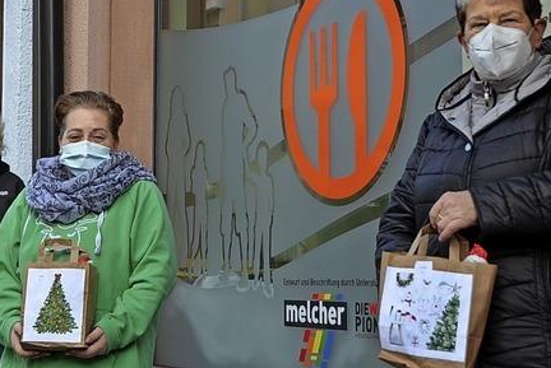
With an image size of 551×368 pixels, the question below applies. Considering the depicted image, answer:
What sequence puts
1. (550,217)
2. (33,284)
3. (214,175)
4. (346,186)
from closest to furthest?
(550,217) < (33,284) < (346,186) < (214,175)

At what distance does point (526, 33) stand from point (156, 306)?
149 cm

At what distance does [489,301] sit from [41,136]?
422cm

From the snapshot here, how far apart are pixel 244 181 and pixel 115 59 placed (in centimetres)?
107

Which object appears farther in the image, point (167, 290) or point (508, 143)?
point (167, 290)

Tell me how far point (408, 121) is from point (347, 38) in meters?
0.57

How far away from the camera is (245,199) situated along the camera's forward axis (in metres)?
5.57

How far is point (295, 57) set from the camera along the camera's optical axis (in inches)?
207

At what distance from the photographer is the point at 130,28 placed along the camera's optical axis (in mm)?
6147

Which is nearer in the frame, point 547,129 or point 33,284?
point 547,129

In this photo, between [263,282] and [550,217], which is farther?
[263,282]

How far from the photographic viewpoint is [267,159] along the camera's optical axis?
17.8 ft

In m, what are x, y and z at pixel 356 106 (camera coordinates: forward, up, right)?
(4.82, 0.32, 0.33)

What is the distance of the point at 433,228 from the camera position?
2708 mm

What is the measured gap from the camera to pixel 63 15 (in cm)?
655

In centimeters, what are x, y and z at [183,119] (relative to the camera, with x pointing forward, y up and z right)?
(610, 34, -48)

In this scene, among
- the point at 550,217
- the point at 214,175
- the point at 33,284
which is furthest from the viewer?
the point at 214,175

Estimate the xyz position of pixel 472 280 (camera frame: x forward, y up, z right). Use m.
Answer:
(2.55, -0.21, 0.43)

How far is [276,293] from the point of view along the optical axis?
17.3ft

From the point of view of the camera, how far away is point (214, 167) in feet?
19.2

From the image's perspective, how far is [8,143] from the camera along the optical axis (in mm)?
7023

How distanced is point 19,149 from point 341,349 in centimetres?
285

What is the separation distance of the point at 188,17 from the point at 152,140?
0.68m
